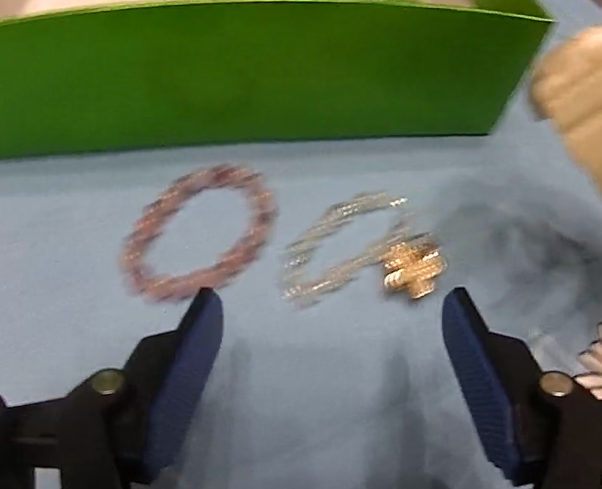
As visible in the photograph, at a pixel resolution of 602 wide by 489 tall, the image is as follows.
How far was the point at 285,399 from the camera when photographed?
143mm

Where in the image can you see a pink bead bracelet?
[199, 235]

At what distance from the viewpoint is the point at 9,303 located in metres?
0.144

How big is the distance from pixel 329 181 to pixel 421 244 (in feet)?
0.151

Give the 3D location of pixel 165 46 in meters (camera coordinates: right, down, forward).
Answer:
(-0.047, -0.066, 0.138)

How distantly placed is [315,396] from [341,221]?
70mm

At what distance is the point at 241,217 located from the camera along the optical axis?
0.174 meters

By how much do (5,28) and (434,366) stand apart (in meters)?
0.190

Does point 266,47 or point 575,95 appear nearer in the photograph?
point 575,95

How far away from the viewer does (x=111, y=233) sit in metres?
0.164

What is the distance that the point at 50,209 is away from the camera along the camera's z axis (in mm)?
165

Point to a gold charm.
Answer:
(414, 267)

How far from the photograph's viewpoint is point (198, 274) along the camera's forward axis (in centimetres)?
15.9

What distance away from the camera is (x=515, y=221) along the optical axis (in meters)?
0.188

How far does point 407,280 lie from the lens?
0.529 ft

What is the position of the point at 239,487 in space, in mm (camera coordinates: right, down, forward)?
(-20, 77, 127)

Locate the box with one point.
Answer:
(220,80)

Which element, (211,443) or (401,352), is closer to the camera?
(211,443)

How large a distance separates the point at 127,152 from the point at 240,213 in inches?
2.31
